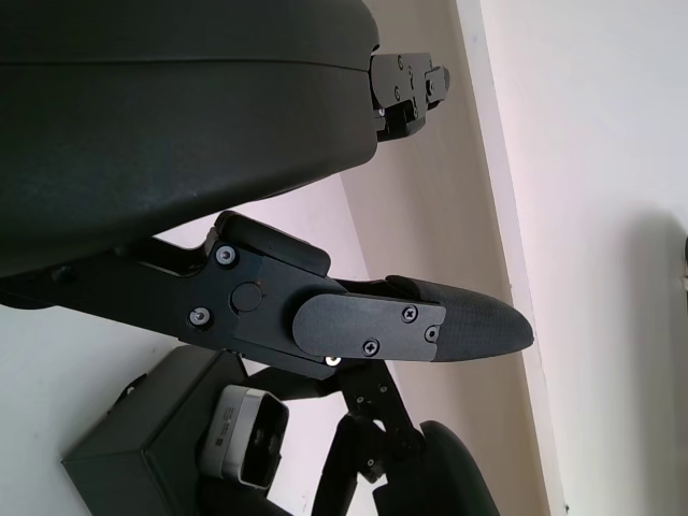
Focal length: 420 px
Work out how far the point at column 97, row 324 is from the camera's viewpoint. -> about 15.7 centimetres
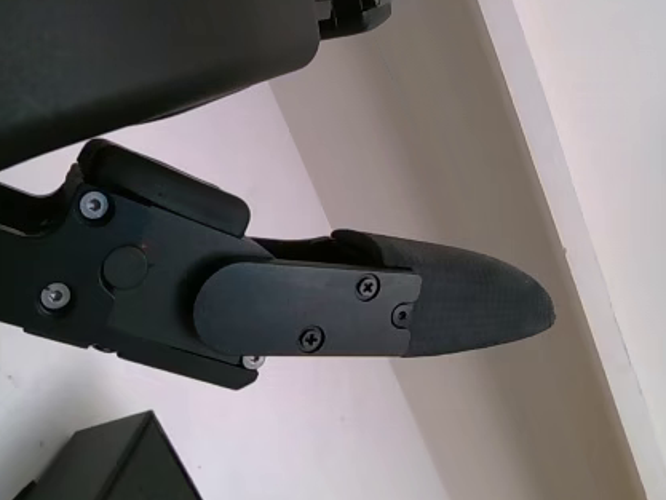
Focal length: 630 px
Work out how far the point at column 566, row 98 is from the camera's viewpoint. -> about 42.9 centimetres
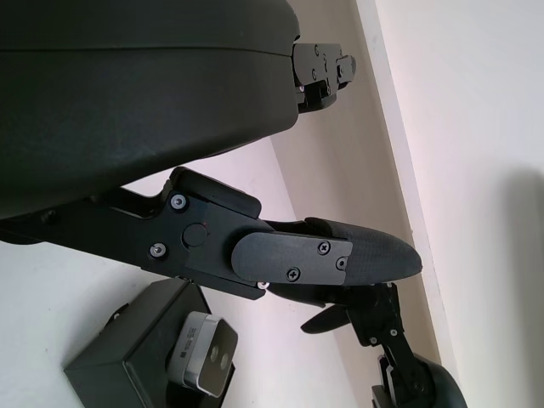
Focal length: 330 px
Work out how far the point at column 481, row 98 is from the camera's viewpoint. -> about 39.6 centimetres
